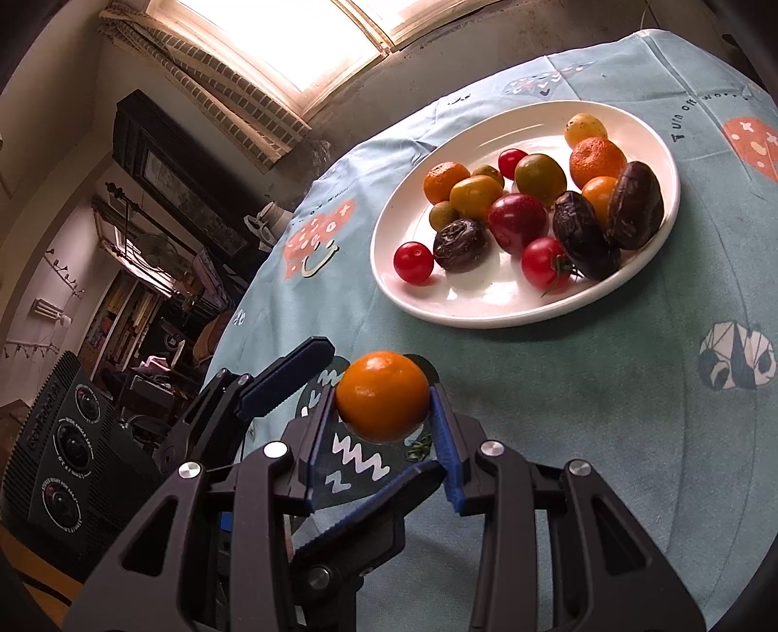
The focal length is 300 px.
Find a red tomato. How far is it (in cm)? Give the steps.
Location: (414, 262)
Opposite edges: (394, 253), (431, 271)
Apparent span = sqrt((431 - 394)^2 + (271 - 253)^2) = 41 px
Actual span: about 3.0 cm
Distance = focal length * actual span / apparent span = 300 * 3.0 / 41 = 22.0 cm
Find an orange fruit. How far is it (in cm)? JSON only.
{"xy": [382, 394], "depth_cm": 10.5}
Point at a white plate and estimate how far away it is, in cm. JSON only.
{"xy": [492, 295], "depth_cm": 18.2}
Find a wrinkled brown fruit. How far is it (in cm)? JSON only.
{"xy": [627, 207], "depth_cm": 8.6}
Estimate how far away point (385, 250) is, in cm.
25.5
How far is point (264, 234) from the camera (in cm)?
102.6
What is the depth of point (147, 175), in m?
1.254
